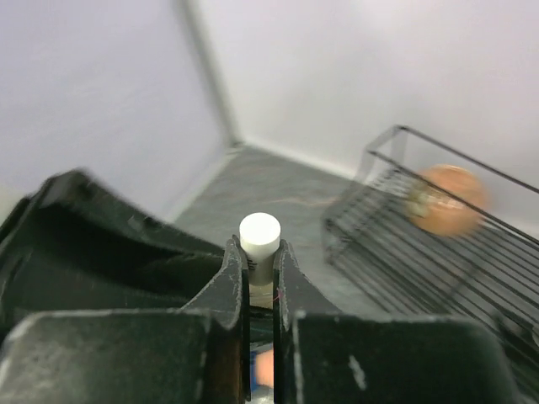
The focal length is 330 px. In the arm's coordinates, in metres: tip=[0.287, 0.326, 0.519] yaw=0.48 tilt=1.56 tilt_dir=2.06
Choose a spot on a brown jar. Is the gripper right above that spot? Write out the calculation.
Brown jar: pixel (434, 212)
Spot straight below the gripper: (263, 248)
Error right in the image ~ 0.204 m
Error up in the image ~ 0.236 m
Image right, in the arm's axes = (cos(yaw), sin(yaw)) = (cos(0.48), sin(0.48)) = (0.887, 0.462)
Image up, in the arm's axes = (-sin(yaw), cos(yaw)) = (-0.462, 0.887)
Move = error right * image right + error up * image up = 0.204 * (0.887, 0.462) + 0.236 * (-0.462, 0.887) = (0.072, 0.304) m
Target = tip + move = (0.287, 0.326) + (0.072, 0.304) = (0.359, 0.630) m
Length of the move = sqrt(0.072**2 + 0.304**2) = 0.312 m
Lined up (within 0.02 m)? 0.312 >= 0.02, so no
